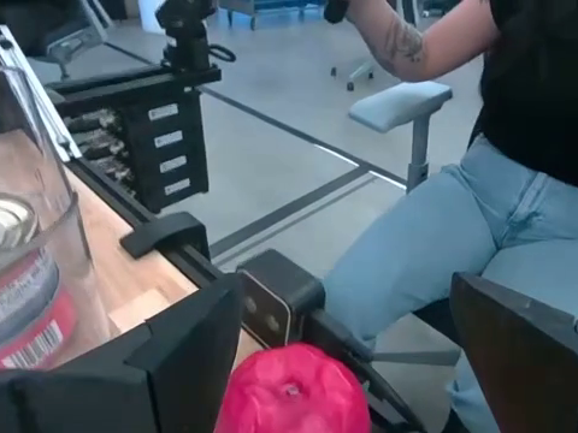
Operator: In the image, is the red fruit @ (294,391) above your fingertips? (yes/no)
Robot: no
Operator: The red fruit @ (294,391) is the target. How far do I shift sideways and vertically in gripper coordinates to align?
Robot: left by 1.9 centimeters, then down by 6.4 centimeters
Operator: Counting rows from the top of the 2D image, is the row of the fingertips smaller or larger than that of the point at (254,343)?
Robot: smaller
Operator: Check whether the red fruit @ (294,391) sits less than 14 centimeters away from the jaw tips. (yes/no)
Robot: yes
